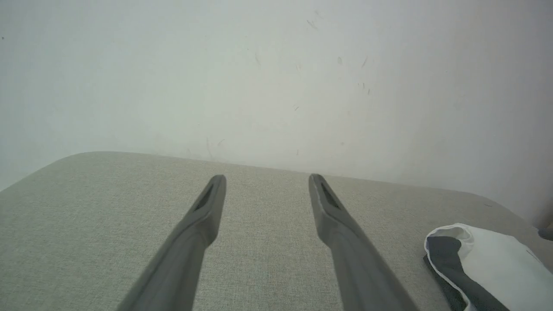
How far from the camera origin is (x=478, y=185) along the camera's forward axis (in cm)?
69.7

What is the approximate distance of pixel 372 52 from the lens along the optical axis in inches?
19.89

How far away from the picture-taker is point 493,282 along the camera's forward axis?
0.775 feet

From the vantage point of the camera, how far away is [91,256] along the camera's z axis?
0.738 feet

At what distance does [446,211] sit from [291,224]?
329 millimetres

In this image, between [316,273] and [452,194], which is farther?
[452,194]

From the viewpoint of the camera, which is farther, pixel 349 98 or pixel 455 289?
pixel 349 98

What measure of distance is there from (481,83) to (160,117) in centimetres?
86.8

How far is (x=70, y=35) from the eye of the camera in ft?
1.583

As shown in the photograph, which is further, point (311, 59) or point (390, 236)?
point (311, 59)

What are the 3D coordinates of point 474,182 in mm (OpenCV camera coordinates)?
(673, 107, 688)

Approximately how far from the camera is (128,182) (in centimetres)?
35.8

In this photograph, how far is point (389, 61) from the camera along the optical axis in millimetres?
515

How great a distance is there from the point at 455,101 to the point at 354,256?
70.2cm

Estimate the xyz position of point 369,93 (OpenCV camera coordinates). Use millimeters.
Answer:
(248, -147, 550)

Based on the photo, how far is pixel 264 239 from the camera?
0.277 metres

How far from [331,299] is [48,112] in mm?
820

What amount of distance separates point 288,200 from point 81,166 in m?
0.403

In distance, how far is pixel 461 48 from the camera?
1.641ft

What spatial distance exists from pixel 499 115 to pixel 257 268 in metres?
0.787

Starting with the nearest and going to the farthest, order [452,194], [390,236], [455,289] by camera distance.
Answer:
[455,289] < [390,236] < [452,194]

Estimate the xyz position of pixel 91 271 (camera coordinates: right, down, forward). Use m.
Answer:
(-0.190, 0.125, 0.210)

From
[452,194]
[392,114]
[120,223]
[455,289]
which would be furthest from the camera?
[392,114]
